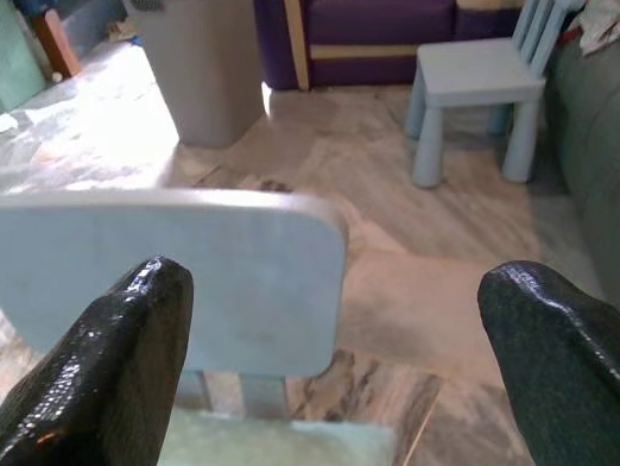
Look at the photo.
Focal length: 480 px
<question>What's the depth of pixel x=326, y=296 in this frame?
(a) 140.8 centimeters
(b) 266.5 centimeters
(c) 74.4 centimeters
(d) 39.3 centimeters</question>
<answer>(d) 39.3 centimeters</answer>
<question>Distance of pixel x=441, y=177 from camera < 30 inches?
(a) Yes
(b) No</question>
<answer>(b) No</answer>
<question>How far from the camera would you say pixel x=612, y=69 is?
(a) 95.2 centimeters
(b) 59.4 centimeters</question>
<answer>(a) 95.2 centimeters</answer>
